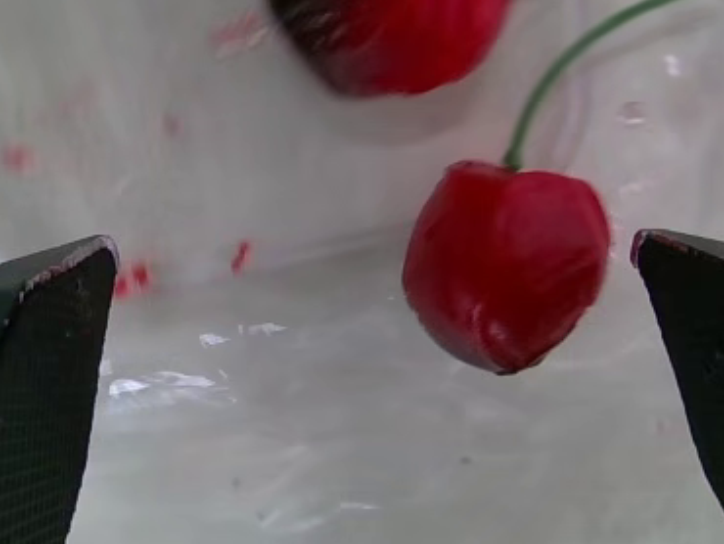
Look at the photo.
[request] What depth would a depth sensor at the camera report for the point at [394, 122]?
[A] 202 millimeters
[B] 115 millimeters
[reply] B
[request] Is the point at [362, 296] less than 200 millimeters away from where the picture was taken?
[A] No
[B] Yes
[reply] B
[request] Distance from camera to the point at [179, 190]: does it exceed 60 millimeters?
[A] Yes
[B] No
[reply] A
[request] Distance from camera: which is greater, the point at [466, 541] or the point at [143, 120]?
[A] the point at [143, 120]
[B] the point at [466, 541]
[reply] B
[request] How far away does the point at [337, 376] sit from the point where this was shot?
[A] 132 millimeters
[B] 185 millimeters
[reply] A
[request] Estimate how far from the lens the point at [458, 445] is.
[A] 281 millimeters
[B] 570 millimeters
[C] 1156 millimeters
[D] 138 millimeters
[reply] D
